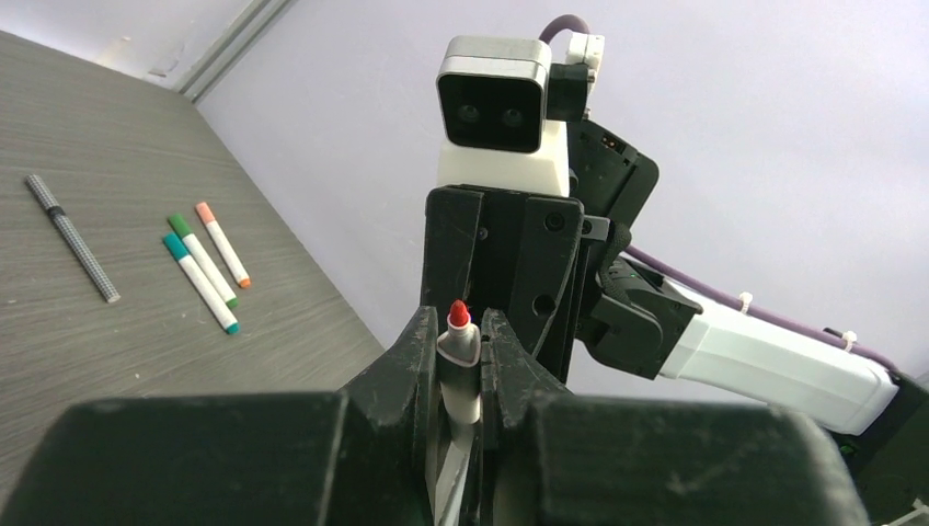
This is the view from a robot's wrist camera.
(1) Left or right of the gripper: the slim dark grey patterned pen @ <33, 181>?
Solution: left
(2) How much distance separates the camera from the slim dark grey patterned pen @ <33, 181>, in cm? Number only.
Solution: 38.7
